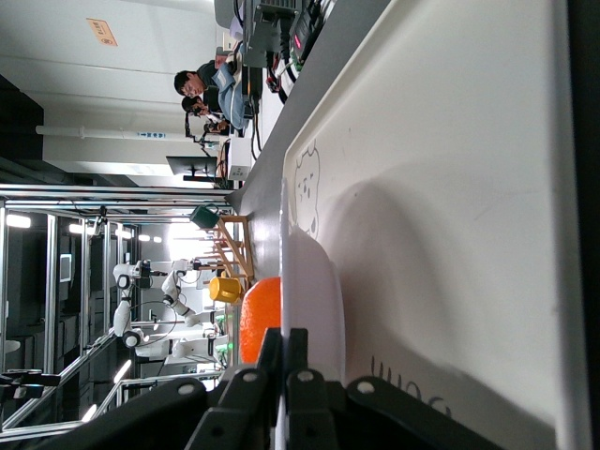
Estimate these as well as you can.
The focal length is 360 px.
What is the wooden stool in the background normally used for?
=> Sitting on
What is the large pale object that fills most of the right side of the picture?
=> It is a white tray with a raised rim and a small animal drawing on it.
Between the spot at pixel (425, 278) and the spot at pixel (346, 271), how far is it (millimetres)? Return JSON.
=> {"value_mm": 103}
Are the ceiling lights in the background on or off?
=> The lights are on.
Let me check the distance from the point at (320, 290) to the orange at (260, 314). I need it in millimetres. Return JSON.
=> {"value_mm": 48}
